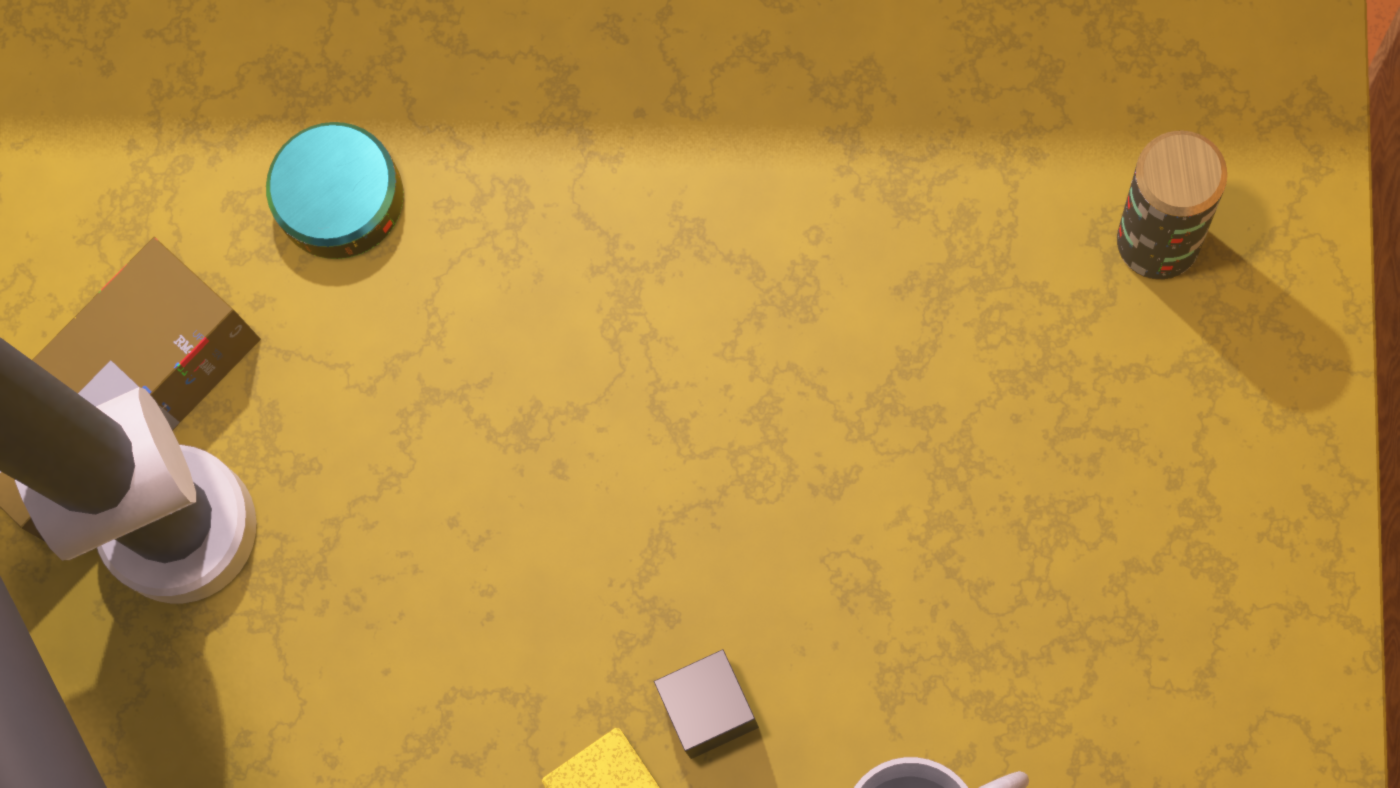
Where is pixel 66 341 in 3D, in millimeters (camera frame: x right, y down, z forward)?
(-395, -33, 1516)

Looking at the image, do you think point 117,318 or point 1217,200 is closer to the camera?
point 1217,200

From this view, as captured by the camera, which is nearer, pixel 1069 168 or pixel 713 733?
pixel 713 733

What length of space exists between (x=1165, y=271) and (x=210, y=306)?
0.597 m

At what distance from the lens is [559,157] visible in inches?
62.85

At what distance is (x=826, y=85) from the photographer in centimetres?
159.5

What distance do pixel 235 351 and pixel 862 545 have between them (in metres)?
0.420

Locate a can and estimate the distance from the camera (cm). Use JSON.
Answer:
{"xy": [334, 190], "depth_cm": 156.5}

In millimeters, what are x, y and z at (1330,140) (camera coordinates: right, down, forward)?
(405, -163, 1559)

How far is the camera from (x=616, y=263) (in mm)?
1575

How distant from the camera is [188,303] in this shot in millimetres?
1516

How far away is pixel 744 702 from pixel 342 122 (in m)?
0.463

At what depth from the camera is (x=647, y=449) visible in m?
1.542

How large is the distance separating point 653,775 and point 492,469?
220 millimetres

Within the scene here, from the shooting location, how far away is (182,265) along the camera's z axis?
1.523 metres

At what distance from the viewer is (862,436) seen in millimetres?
1534

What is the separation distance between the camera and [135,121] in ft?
5.334
